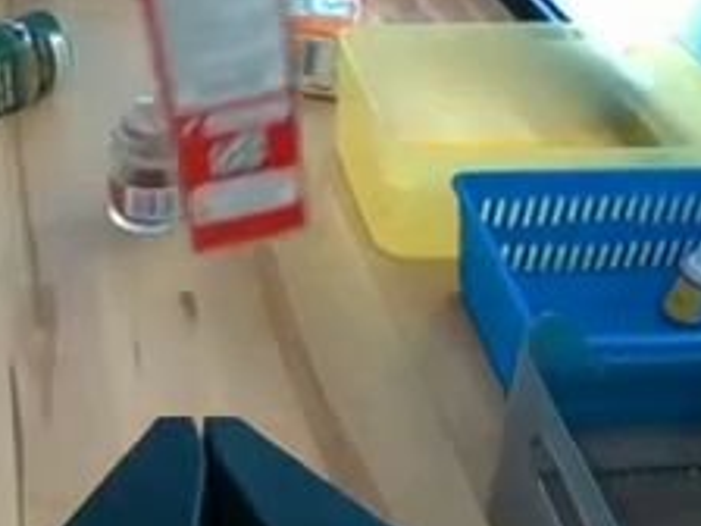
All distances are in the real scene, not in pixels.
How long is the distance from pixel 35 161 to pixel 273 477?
48.2 cm

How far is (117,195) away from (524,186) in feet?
0.622

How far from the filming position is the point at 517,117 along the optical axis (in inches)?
24.11

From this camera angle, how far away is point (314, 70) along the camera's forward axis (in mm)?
618

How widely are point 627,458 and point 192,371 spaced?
17.8 centimetres

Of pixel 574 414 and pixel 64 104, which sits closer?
pixel 574 414

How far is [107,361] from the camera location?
1.412ft

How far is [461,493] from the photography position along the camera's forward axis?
0.410 meters

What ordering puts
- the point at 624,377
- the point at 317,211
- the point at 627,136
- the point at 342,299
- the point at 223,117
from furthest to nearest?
the point at 627,136 → the point at 317,211 → the point at 342,299 → the point at 624,377 → the point at 223,117

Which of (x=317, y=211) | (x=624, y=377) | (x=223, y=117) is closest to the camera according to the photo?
(x=223, y=117)

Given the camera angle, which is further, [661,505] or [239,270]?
[239,270]

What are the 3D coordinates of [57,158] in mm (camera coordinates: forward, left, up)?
(541, 160, 58)

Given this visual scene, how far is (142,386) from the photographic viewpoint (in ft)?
1.386

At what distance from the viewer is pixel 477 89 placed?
1.944ft

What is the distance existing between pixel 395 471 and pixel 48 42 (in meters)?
0.323

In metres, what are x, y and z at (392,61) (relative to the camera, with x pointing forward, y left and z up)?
(0.564, -0.019, 0.107)

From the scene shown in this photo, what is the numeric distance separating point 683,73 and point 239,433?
0.536m

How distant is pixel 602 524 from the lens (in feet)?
1.031

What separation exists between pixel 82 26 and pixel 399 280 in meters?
0.301

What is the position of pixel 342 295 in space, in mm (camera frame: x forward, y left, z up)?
(490, 6, -16)

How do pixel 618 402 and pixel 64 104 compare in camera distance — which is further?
pixel 64 104

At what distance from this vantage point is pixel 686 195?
0.512 m

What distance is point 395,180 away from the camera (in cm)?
48.3
